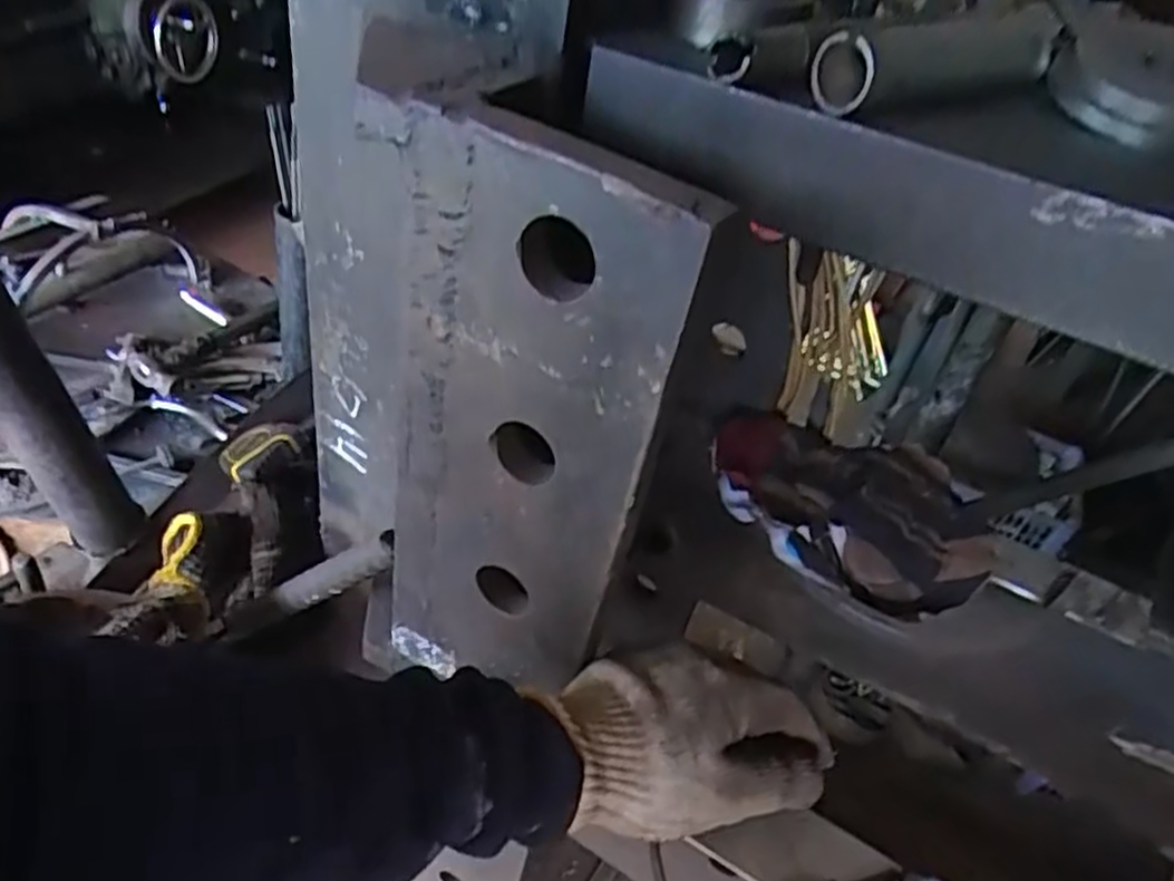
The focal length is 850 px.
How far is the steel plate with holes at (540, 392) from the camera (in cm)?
38.5
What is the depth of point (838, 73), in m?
0.305
